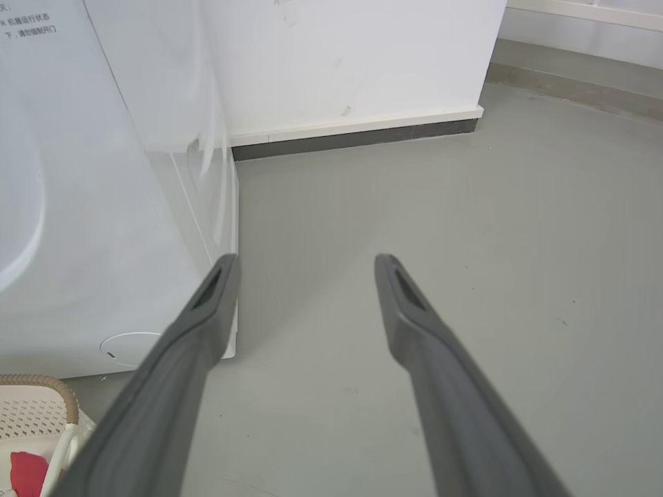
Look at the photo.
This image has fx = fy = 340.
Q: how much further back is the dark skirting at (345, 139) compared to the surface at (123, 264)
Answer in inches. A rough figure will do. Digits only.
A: 25
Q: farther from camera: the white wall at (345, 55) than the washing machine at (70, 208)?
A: yep
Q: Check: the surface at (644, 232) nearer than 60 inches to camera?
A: yep
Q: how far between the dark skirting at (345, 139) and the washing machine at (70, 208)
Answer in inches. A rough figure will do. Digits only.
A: 31
